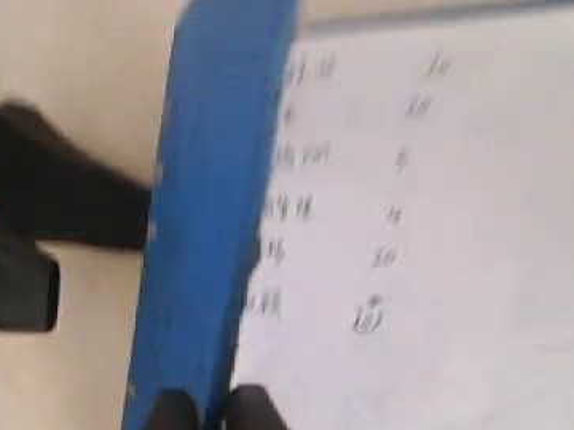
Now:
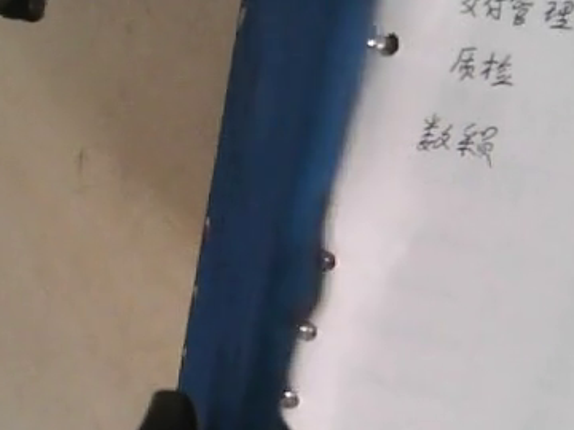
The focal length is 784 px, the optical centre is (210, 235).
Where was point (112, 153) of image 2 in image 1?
out of view
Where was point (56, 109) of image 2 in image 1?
out of view
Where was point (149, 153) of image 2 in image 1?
hidden
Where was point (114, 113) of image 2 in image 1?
out of view
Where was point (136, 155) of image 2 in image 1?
out of view
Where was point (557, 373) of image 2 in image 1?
out of view
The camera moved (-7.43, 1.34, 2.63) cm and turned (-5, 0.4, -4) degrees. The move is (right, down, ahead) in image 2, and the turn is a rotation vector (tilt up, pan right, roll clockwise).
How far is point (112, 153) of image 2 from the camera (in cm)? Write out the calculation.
In image 1: out of view, so can't triangulate
Depth by eye ≈ 35.8 cm
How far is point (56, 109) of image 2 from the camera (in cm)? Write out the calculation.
In image 1: out of view, so can't triangulate
Depth by eye ≈ 39.3 cm
